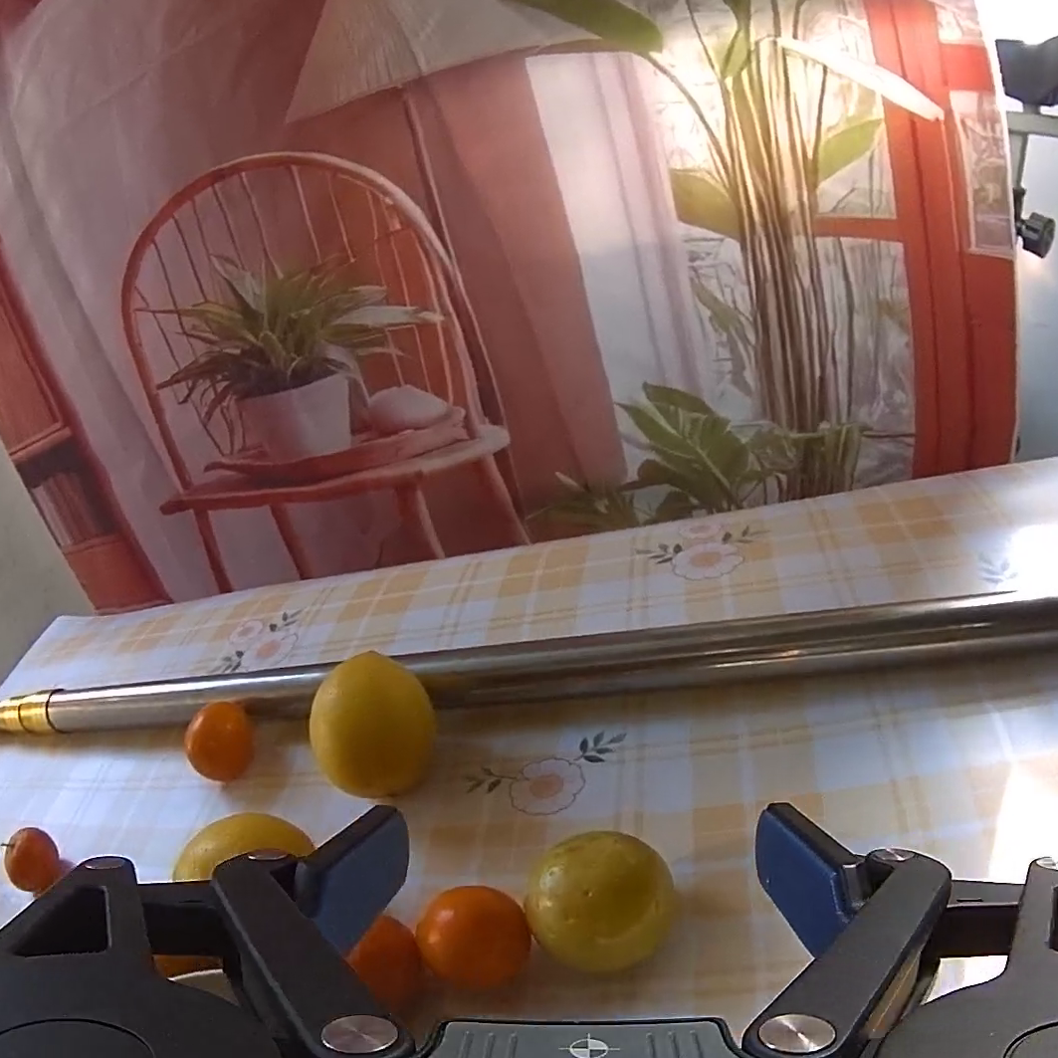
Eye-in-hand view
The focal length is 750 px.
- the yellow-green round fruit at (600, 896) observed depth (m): 0.211
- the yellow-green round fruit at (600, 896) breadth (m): 0.045
